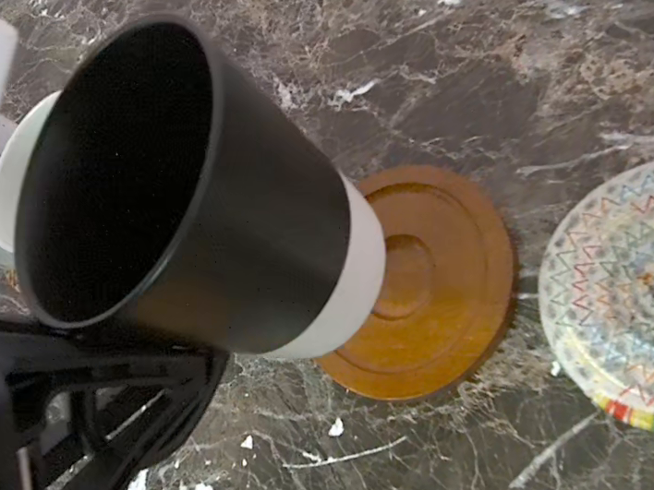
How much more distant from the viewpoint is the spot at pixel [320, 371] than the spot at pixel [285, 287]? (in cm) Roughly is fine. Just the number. 12
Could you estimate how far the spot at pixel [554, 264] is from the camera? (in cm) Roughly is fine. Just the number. 27
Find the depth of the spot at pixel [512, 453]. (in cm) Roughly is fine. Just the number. 26
